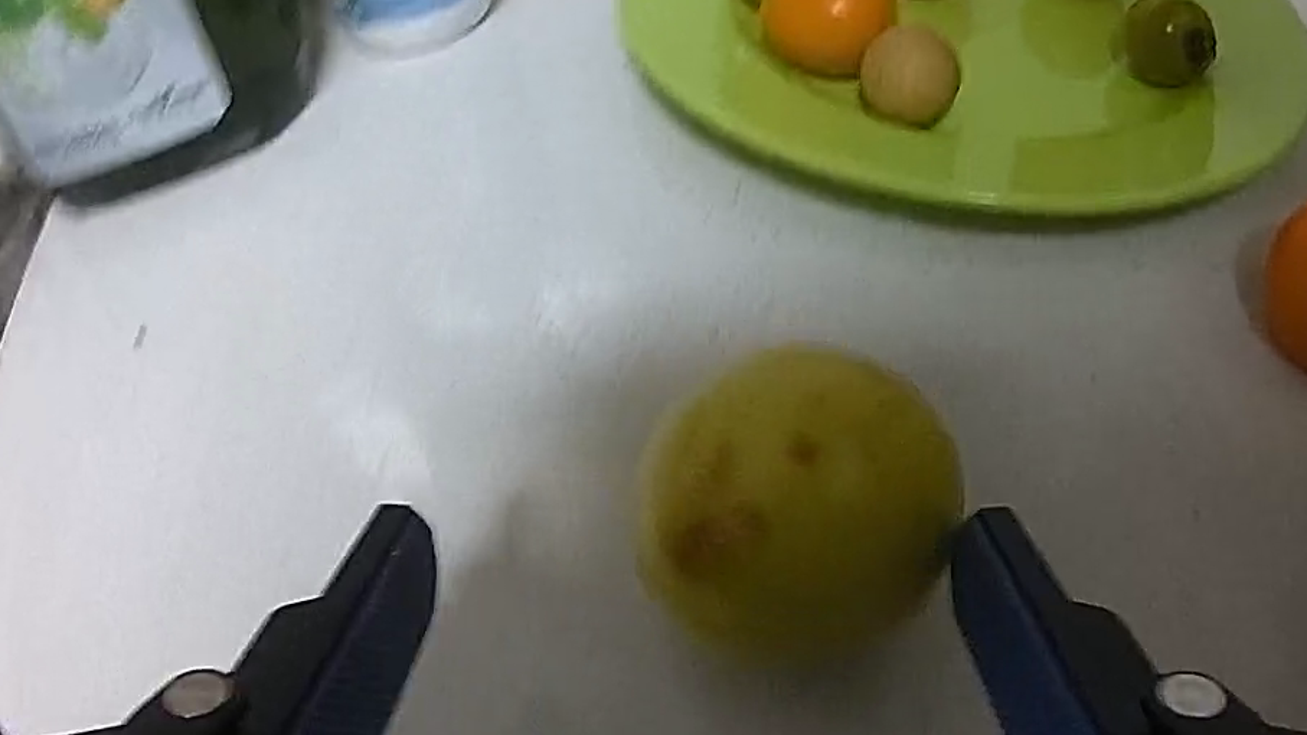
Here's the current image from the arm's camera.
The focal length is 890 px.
[request] How wide do my fingers need to spread to hold the yellow-green fruit near (x=803, y=492) (mm)?
[reply] Roughly 43 millimeters
[request] Distance of the green plate near (x=1051, y=127) relative to the yellow-green fruit near (x=803, y=492) (mm)?
[reply] Roughly 152 millimeters
